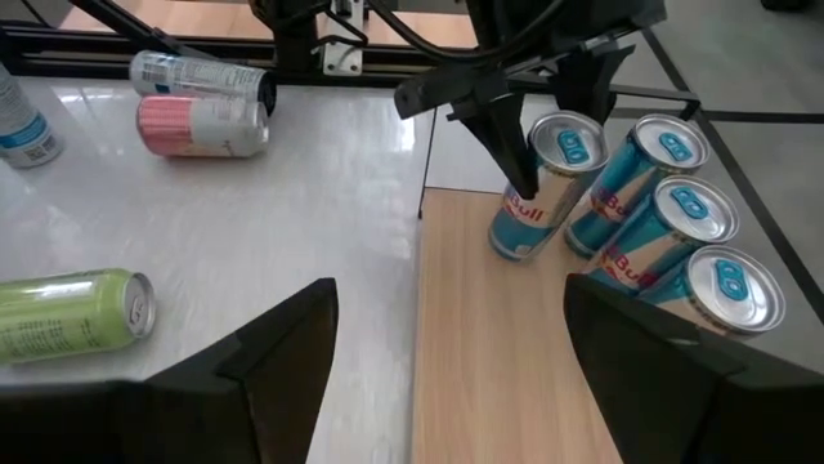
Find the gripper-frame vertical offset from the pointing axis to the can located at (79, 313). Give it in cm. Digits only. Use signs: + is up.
-11.0
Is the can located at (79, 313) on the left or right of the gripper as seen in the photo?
left
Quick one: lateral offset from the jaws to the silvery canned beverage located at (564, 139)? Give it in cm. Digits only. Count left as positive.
-9.3
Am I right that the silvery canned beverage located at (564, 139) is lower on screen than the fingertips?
no
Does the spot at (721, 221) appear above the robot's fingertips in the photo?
yes
